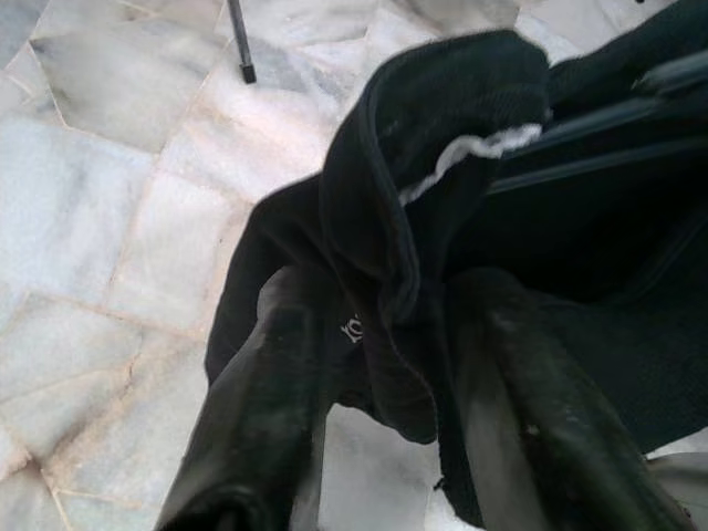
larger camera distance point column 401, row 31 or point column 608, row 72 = Point column 401, row 31
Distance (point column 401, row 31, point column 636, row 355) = 102.0 centimeters
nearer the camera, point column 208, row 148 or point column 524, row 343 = Point column 524, row 343
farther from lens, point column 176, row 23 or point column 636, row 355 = Point column 176, row 23
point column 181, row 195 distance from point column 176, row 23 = 39.1 centimeters
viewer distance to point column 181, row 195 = 77.2 centimeters
